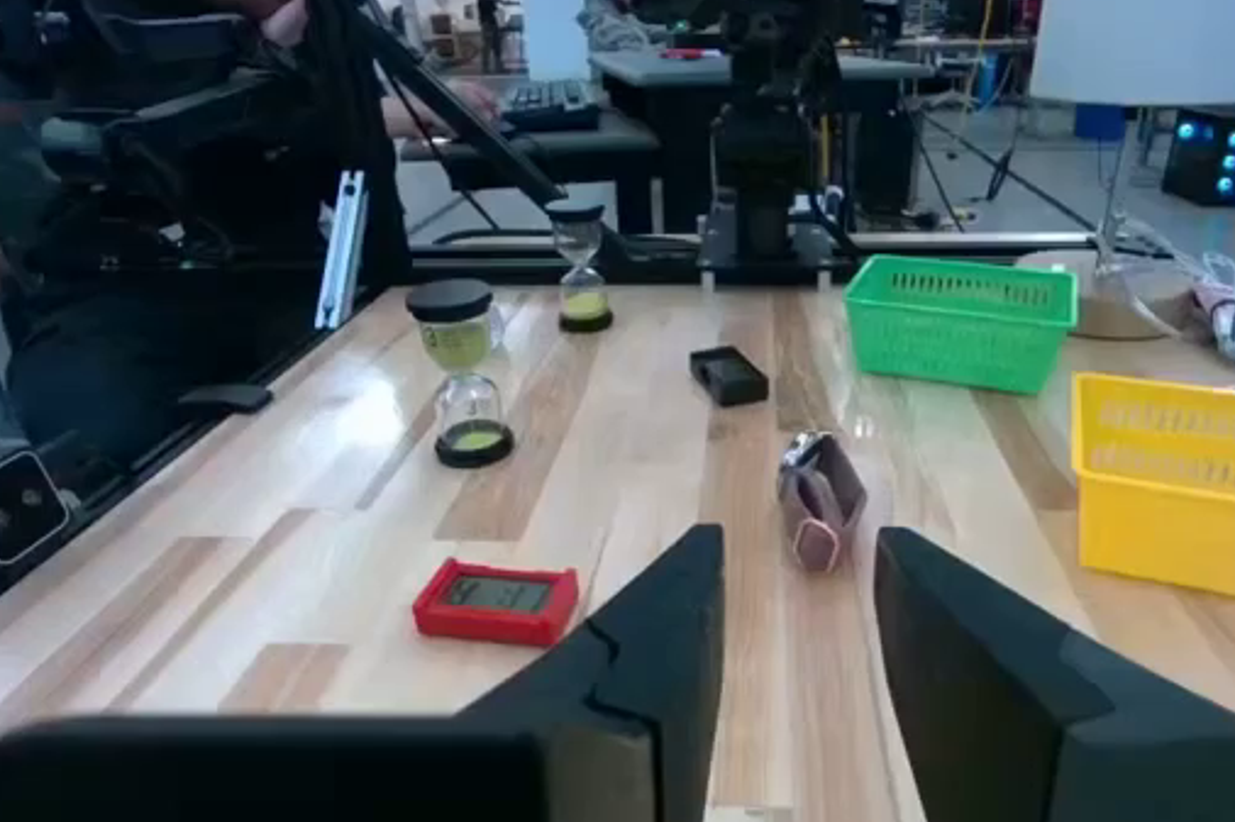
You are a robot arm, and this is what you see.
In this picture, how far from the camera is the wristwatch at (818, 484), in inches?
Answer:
15.3
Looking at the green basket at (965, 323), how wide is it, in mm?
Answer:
140
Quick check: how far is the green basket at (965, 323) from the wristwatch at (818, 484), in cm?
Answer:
20.5
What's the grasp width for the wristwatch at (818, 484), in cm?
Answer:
4.5
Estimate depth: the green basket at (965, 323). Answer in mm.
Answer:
529
